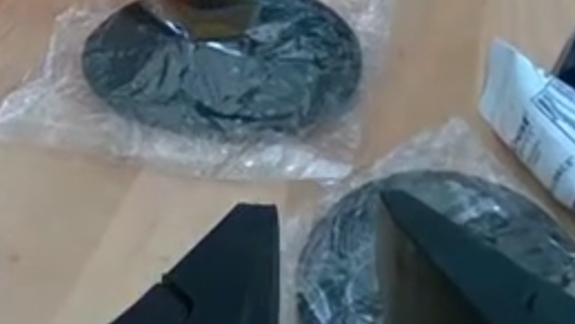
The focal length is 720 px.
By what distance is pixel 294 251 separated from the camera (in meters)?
0.202

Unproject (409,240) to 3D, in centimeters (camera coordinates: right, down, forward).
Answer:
(1.5, 0.9, 8.9)

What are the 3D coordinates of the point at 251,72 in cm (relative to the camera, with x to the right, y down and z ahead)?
(-1.3, -3.1, 24.8)

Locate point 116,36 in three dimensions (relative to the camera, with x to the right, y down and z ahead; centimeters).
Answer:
(-6.4, -4.7, 26.4)

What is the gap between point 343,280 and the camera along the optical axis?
193 mm

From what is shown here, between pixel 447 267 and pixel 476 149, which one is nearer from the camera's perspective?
pixel 447 267

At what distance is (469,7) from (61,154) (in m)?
0.160

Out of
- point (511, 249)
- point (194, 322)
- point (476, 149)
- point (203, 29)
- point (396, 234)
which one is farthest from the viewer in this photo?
point (203, 29)

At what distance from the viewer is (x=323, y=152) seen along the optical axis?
22.7 centimetres

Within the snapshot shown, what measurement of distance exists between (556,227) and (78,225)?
0.438ft

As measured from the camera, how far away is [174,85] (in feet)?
0.804

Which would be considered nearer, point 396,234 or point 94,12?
point 396,234

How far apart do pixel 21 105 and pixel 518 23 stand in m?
0.183

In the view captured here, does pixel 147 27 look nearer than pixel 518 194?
No

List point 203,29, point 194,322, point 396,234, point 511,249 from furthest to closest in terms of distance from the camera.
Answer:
point 203,29 > point 511,249 > point 396,234 > point 194,322

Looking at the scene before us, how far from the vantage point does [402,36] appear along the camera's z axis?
26.5 cm

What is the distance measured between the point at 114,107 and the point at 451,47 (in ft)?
0.399

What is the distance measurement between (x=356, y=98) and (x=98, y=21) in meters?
0.108

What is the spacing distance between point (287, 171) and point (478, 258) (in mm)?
140

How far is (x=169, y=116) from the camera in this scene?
23.6 cm

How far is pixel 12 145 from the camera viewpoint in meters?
0.232

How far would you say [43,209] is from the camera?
8.41 inches

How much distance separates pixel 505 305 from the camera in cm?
7.3
